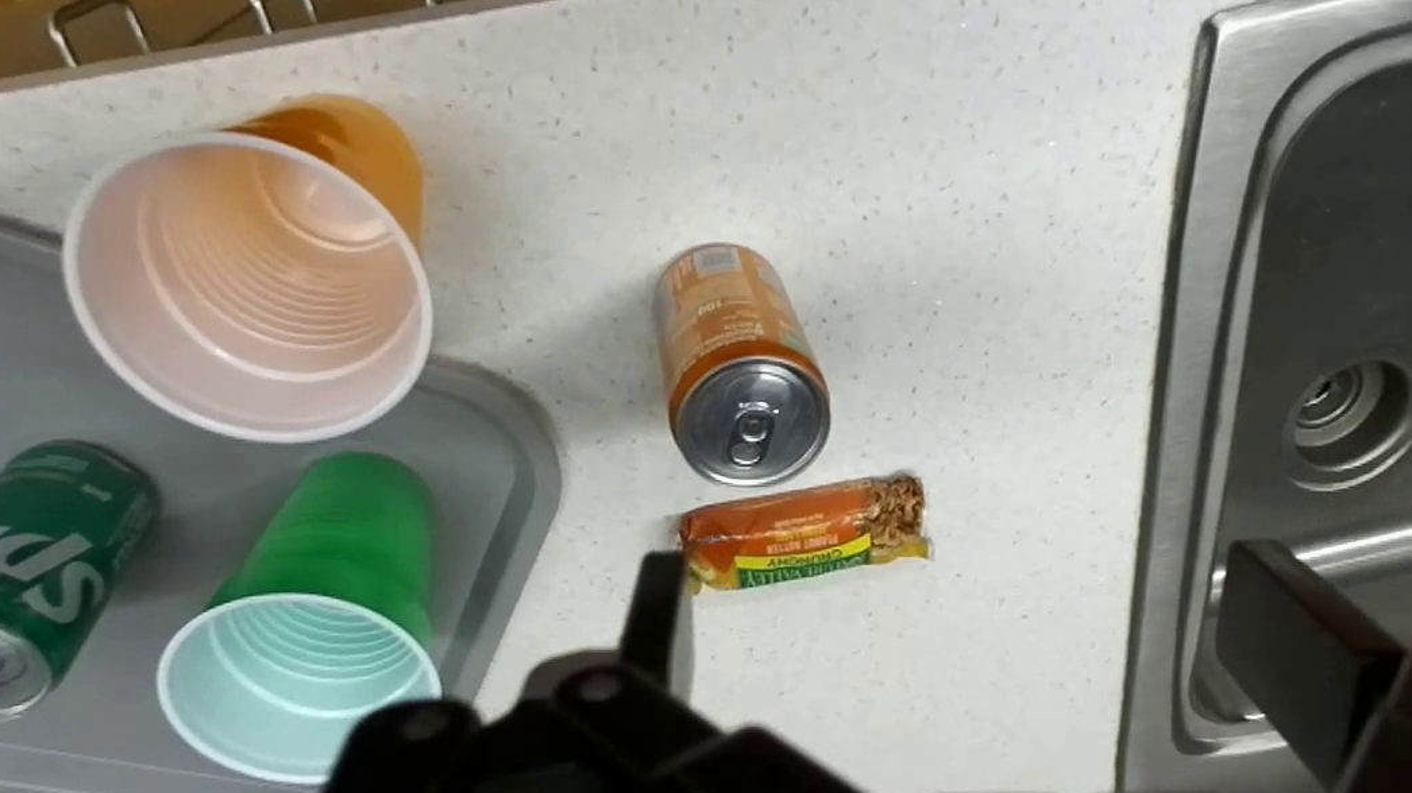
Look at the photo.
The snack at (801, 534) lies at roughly 469 mm from the camera.
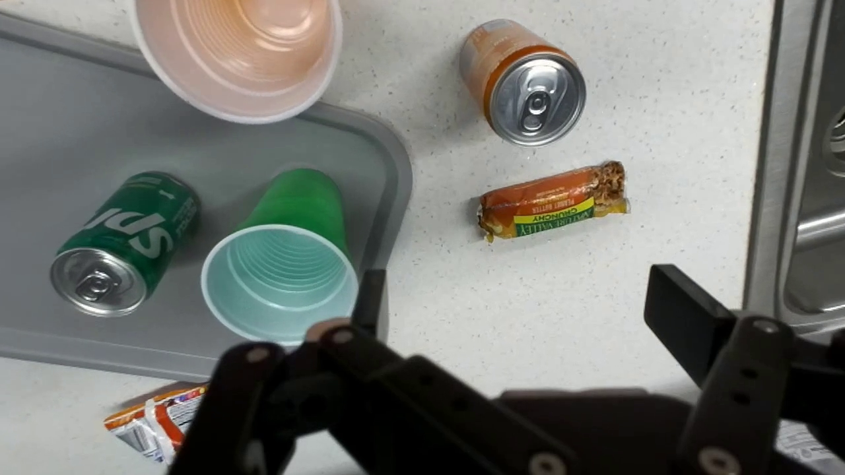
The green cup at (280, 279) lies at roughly 352 mm from the camera.
